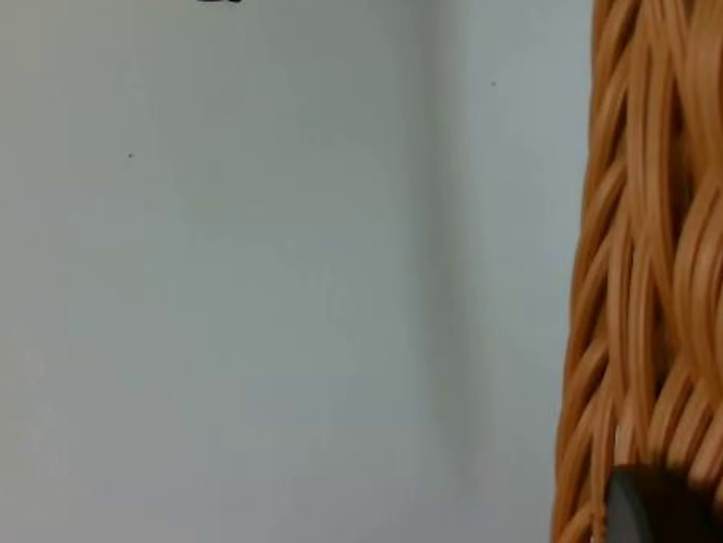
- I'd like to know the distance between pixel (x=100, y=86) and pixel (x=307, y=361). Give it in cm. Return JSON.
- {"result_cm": 11.5}
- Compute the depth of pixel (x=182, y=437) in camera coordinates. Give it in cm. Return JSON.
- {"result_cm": 31.8}
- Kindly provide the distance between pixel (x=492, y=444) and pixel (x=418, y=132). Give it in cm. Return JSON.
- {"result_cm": 12.3}
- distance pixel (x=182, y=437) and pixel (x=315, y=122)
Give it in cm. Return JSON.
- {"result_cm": 11.4}
